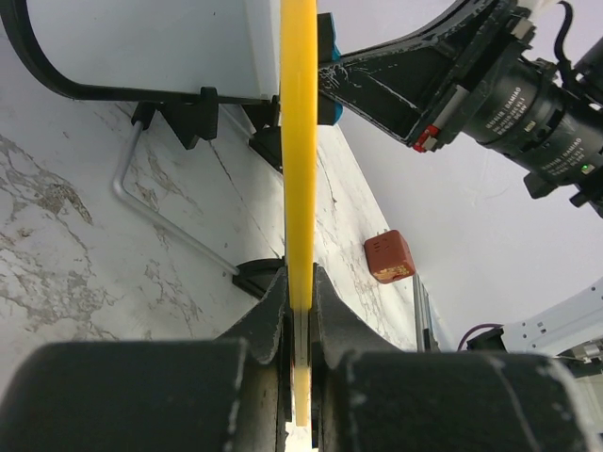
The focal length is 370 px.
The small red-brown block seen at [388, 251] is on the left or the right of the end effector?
right
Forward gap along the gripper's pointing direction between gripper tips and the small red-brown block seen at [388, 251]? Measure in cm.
24cm
